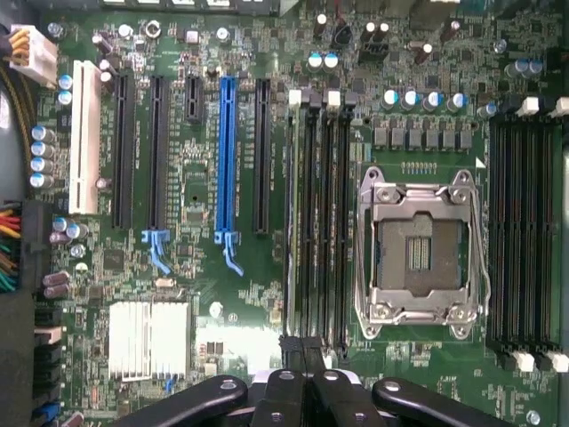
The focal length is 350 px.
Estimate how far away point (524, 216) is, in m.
0.21
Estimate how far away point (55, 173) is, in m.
0.21
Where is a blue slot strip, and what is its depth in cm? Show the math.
Pixel: (226, 235)
Edge pixels: (223, 76), (229, 267)
Apparent span = sqrt((229 - 223)^2 + (267 - 76)^2) = 191 px
Real span: about 11.0 cm
Depth = focal length * real span / apparent span = 350 * 11.0 / 191 = 20.2 cm
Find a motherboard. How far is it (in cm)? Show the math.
Pixel: (305, 173)
Edge pixels: (54, 214), (560, 213)
Apparent span = sqrt((560 - 54)^2 + (214 - 213)^2) = 506 px
Real span: about 30.9 cm
Depth = focal length * real span / apparent span = 350 * 30.9 / 506 = 21.4 cm
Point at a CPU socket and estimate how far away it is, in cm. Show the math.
Pixel: (421, 275)
Edge pixels: (421, 323), (422, 184)
Apparent span = sqrt((422 - 421)^2 + (323 - 184)^2) = 139 px
Real span: about 8.4 cm
Depth = focal length * real span / apparent span = 350 * 8.4 / 139 = 21.2 cm
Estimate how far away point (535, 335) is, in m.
0.21
